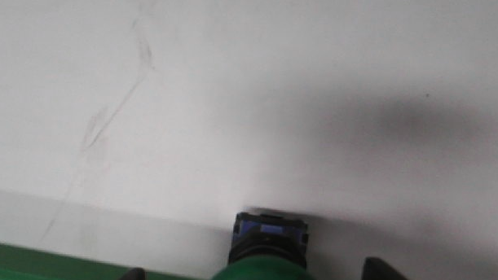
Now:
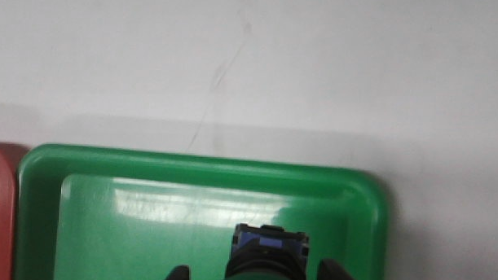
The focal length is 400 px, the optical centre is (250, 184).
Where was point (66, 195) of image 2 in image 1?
out of view
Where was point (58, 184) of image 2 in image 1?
out of view
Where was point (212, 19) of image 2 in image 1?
[88, 34]
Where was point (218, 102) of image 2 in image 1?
[93, 171]
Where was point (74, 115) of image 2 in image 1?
out of view
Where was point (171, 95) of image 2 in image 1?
[16, 151]
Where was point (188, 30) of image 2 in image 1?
[48, 46]
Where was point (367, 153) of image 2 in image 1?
hidden
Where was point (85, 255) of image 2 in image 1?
out of view
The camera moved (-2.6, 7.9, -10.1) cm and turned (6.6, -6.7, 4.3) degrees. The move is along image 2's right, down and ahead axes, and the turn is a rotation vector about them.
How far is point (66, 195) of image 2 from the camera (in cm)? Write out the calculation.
Match in image 1: out of view, so can't triangulate
Estimated depth ≈ 30.3 cm
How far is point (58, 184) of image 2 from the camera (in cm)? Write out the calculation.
Match in image 1: out of view, so can't triangulate
Estimated depth ≈ 30.1 cm
